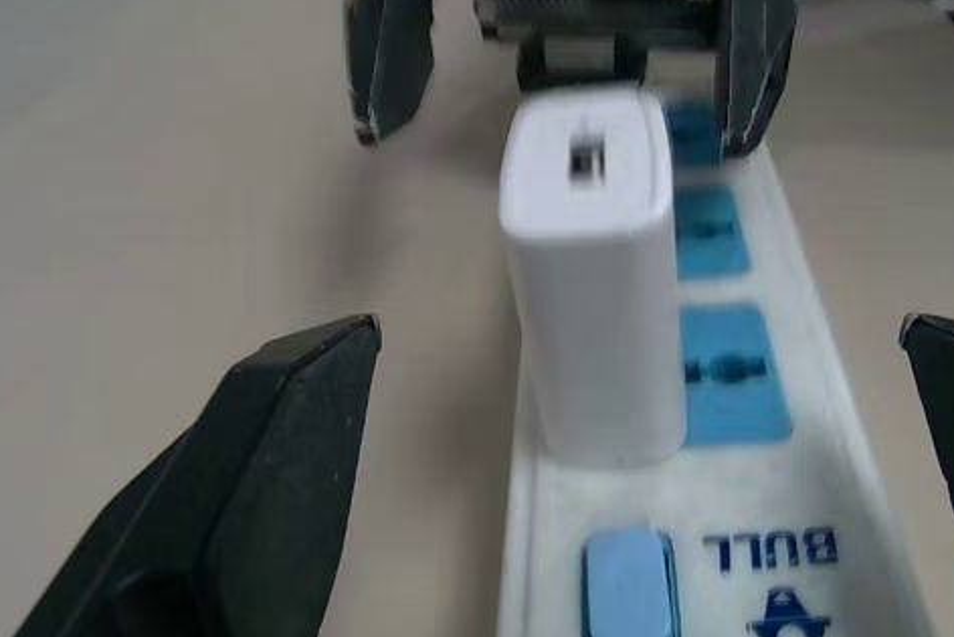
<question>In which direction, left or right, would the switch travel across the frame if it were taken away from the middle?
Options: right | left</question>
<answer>right</answer>
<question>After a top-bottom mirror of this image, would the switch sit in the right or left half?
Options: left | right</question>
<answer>right</answer>
